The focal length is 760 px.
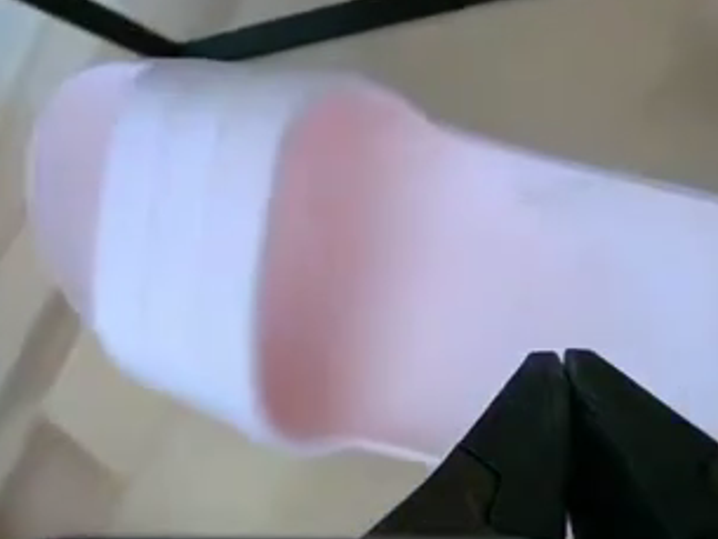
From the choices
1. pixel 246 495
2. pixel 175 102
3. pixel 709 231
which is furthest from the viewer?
pixel 246 495

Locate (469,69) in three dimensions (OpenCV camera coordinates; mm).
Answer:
(33, -60, 223)

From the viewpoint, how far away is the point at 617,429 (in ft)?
0.24

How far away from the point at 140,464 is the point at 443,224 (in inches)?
5.46

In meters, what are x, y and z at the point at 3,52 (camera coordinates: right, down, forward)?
(-0.135, -0.084, 0.312)

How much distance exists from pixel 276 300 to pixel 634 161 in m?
0.10

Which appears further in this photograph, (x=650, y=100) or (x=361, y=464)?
(x=361, y=464)

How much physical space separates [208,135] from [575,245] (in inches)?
3.67

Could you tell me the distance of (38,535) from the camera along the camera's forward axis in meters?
0.28

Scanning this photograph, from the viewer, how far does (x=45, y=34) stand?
0.30 meters

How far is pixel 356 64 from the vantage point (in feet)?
0.79

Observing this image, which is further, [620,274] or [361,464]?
[361,464]

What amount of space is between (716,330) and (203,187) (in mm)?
125

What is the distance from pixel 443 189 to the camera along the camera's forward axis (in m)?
0.20

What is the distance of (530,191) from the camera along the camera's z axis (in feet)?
0.63

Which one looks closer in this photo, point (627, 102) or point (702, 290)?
point (702, 290)

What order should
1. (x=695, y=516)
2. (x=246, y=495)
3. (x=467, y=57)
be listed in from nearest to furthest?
(x=695, y=516)
(x=467, y=57)
(x=246, y=495)

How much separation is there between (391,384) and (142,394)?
104mm

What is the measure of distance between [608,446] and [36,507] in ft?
0.86

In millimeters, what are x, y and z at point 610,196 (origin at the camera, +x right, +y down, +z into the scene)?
(63, -18, 182)

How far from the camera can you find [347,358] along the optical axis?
0.20 metres

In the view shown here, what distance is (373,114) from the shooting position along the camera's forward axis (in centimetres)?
18.9

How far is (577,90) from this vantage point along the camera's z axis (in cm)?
20.8
